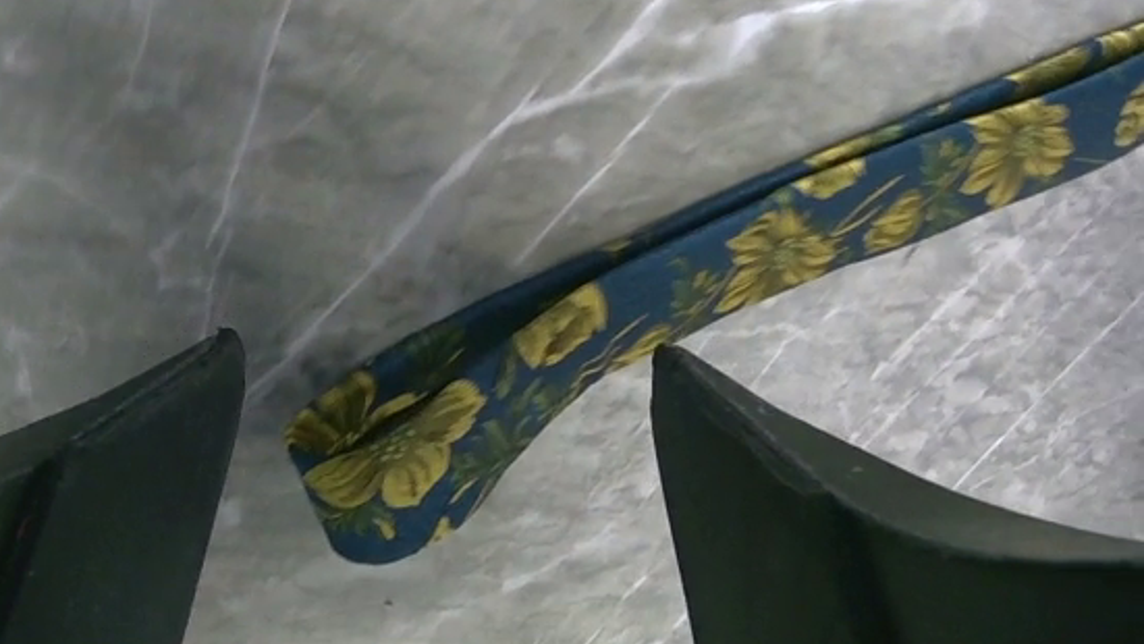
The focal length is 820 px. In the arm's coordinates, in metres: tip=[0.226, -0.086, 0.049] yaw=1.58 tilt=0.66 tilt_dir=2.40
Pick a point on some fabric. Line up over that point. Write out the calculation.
Fabric: pixel (407, 443)
Where the gripper would land: (364, 270)
Error right in the picture: about -0.004 m
Error up in the picture: about -0.025 m
Picture right, in the arm's axes = (cos(yaw), sin(yaw)) = (cos(1.58), sin(1.58)) = (-0.009, 1.000)
Picture up, in the arm's axes = (-sin(yaw), cos(yaw)) = (-1.000, -0.009)
Move = error right * picture right + error up * picture up = -0.004 * (-0.009, 1.000) + (-0.025) * (-1.000, -0.009) = (0.025, -0.004) m
Target = tip + move = (0.226, -0.086) + (0.025, -0.004) = (0.251, -0.090) m
Distance to move = sqrt(0.025^2 + (-0.004)^2) = 0.025 m
Lined up already (within 0.02 m)? 0.025 >= 0.02, so no
